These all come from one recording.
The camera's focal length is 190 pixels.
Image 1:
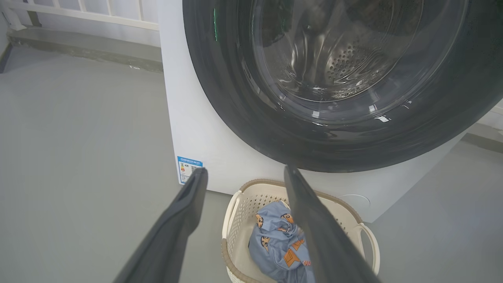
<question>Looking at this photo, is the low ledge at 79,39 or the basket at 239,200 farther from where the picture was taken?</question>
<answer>the low ledge</answer>
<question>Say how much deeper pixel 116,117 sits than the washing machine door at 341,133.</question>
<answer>16.3 inches</answer>
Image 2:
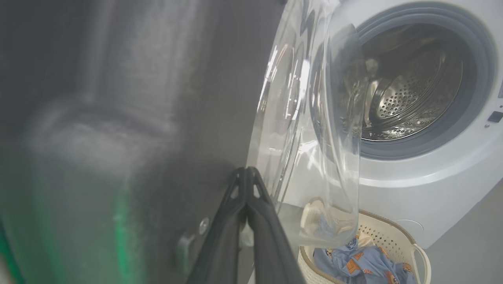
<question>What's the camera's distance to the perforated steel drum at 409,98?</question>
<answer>16.6 inches</answer>
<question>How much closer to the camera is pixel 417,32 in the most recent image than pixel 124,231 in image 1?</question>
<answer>4.5 inches</answer>
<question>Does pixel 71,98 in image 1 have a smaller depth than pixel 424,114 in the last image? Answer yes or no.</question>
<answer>no</answer>
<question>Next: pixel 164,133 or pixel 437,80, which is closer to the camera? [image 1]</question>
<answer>pixel 437,80</answer>
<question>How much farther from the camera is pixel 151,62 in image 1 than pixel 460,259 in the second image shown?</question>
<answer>18.0 inches</answer>
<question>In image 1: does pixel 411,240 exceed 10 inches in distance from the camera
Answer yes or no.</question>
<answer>yes</answer>
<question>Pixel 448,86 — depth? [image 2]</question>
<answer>14.8 inches</answer>
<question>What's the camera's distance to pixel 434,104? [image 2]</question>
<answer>16.0 inches</answer>
